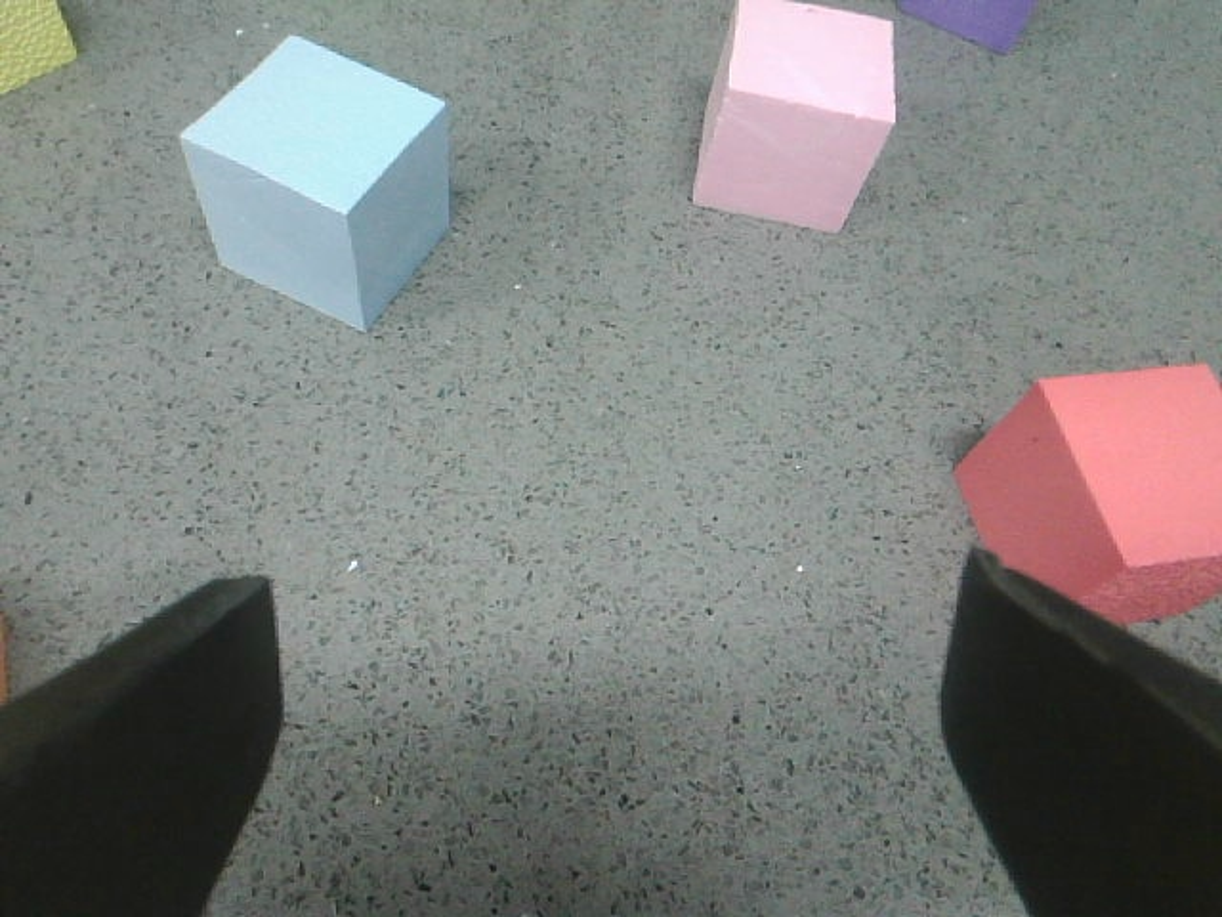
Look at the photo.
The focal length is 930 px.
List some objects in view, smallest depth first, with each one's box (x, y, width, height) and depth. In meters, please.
1. pink cube: [955, 365, 267, 258], 0.267 m
2. light blue cube: [181, 36, 268, 295], 0.287 m
3. pink cube: [693, 0, 202, 231], 0.339 m
4. yellow cube: [0, 0, 76, 94], 0.364 m

